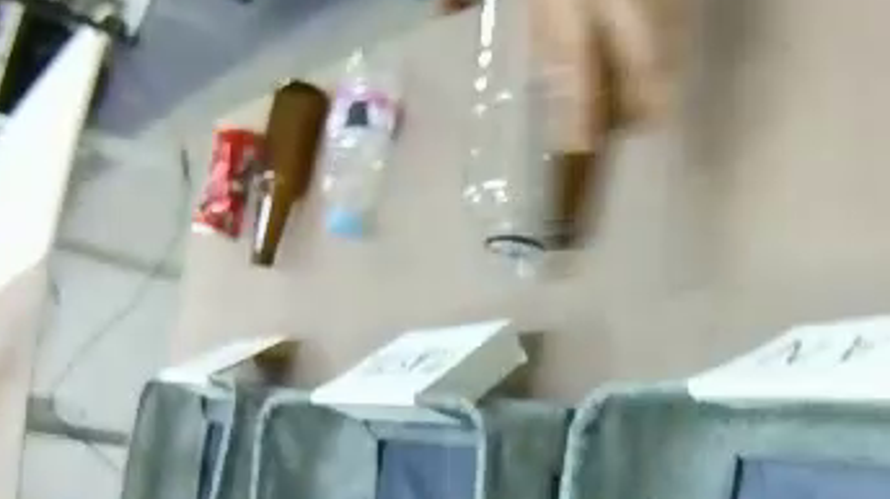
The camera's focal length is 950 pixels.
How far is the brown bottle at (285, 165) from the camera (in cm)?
100.2
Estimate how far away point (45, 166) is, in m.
1.892
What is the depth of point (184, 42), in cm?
372.6
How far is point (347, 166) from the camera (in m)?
0.827
